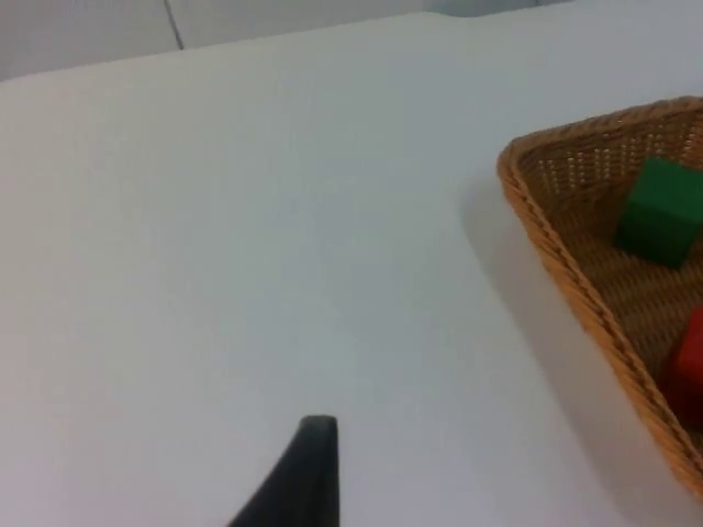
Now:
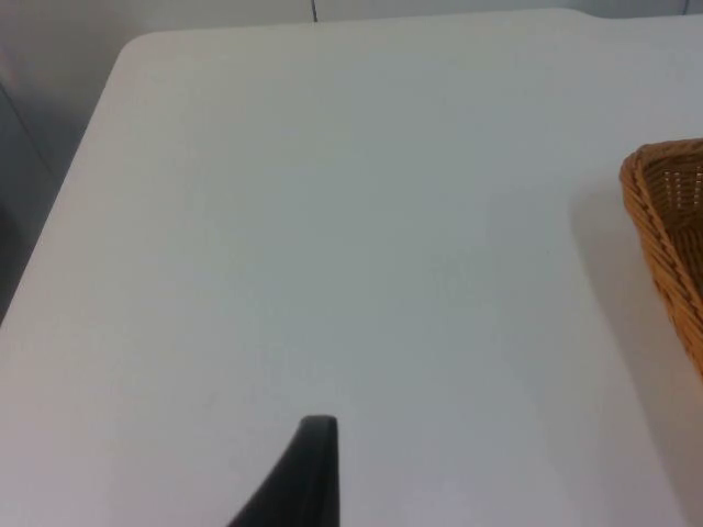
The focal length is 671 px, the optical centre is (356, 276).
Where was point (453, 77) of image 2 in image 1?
[327, 91]
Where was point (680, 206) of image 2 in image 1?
[557, 192]
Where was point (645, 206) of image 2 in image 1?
[524, 197]
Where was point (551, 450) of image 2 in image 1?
[472, 448]
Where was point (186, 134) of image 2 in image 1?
[57, 181]
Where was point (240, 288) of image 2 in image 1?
[136, 335]
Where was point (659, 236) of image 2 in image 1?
[541, 224]
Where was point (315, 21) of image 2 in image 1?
[182, 48]
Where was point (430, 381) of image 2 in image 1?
[345, 400]
